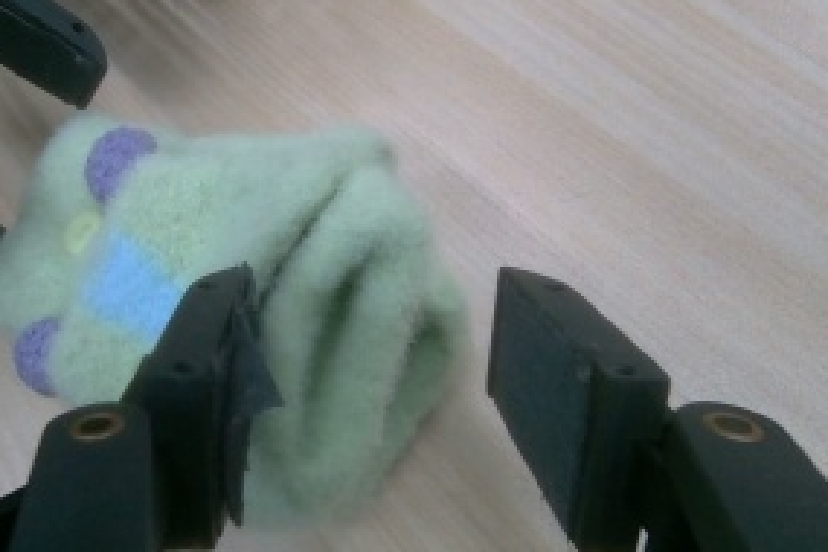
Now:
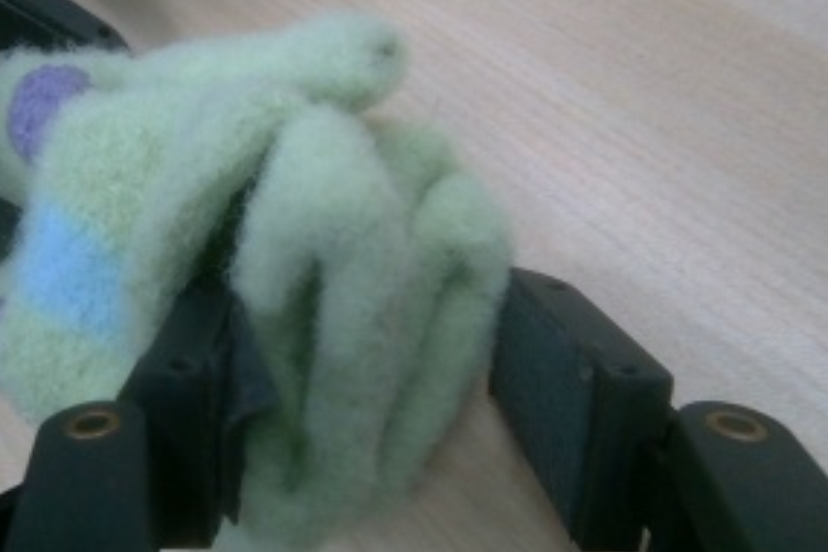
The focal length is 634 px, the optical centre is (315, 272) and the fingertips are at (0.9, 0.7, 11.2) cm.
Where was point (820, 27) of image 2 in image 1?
[684, 172]
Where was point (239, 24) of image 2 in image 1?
[246, 108]
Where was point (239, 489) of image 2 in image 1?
[242, 491]
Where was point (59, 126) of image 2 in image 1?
[134, 176]
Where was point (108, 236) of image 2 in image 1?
[167, 264]
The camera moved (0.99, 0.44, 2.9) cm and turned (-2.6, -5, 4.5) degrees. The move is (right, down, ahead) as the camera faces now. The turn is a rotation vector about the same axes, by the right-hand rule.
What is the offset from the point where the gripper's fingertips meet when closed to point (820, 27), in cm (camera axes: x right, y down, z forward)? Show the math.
Match in image 1: (684, 172)
Lens distortion: small
Corrected for the turn = (684, 172) rotated by (2.6, 5, -4.5) degrees = (755, 103)
Parallax in y = 103 - 27 = 76 px
Pixels from centre = 103 - 272 = -169 px
Depth = (focal length · move down - pixels from centre · move ahead) / parallax = (634 · 0.44 - (-169) · 2.9) / 76 = (278.96 - (-490.1)) / 76 = 769.06 / 76 = 10.1 cm
Right of the camera = (x - centre x) · depth / focal length = (820 - 315) · 10.1 / 634 = 8.0 cm
Down from the camera = (y - centre y) · depth / focal length = (27 - 272) · 10.1 / 634 = -3.9 cm
Offset = (right, down, depth) - fingertips = (8.0, -3.9, 10.1) - (0.9, 0.7, 11.2) = (7.1, -4.6, -1.1) cm
Between the fingers? no
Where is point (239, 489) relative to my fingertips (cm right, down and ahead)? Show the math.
Match in image 1: (242, 491)
Lens distortion: small
Corrected for the turn = (242, 491) rotated by (2.6, 5, -4.5) degrees = (314, 461)
Parallax in x = 314 - 239 = 75 px
Pixels from centre = 314 - 315 = -1 px
Depth = (focal length · move right - pixels from centre · move ahead) / parallax = (634 · 0.99 - (-1) · 2.9) / 75 = (627.66 - (-2.9)) / 75 = 630.56 / 75 = 8.4 cm
Right of the camera = (x - centre x) · depth / focal length = (239 - 315) · 8.4 / 634 = -1.0 cm
Down from the camera = (y - centre y) · depth / focal length = (489 - 272) · 8.4 / 634 = 2.9 cm
Offset = (right, down, depth) - fingertips = (-1.0, 2.9, 8.4) - (0.9, 0.7, 11.2) = (-1.9, 2.2, -2.8) cm
Between the fingers? maybe
